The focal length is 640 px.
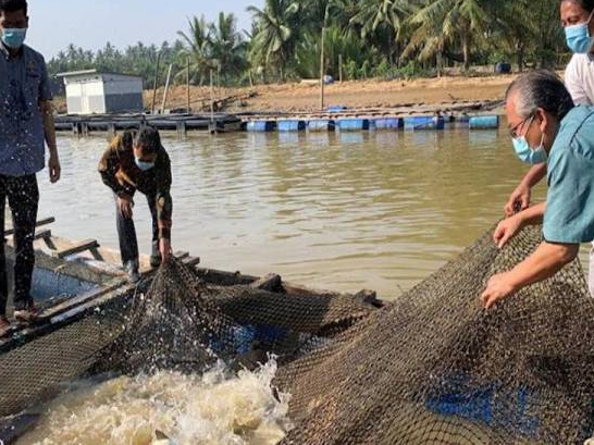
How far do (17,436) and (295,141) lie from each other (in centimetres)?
1954

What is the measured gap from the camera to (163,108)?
33.0m

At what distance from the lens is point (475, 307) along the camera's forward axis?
2758 millimetres

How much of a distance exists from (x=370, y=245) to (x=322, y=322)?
435 cm

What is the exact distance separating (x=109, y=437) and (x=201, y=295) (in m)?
1.12

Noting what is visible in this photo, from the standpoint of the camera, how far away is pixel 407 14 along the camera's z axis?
1275 inches

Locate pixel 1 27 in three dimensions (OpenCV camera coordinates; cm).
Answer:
(-178, -118, 384)

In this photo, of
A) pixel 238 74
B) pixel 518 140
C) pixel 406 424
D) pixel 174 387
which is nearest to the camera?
pixel 518 140

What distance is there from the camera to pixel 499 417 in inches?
112

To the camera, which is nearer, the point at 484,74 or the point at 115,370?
the point at 115,370

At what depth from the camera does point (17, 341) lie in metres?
4.05

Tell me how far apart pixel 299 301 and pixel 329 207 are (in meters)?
6.84

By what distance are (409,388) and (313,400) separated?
32.1 inches

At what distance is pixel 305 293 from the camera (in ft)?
16.8

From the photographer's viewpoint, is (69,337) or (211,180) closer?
(69,337)

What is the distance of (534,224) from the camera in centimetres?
279

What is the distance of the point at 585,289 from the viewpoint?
3213 mm

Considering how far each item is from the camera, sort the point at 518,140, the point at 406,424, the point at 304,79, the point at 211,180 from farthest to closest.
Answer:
the point at 304,79, the point at 211,180, the point at 406,424, the point at 518,140

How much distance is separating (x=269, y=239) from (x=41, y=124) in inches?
211

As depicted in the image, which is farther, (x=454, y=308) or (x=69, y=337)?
(x=69, y=337)

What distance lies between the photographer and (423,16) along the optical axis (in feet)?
93.8

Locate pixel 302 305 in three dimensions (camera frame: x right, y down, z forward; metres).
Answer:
(0.04, 0.59, 4.55)

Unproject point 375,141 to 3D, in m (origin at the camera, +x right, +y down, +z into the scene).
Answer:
(2.57, -2.63, 20.72)
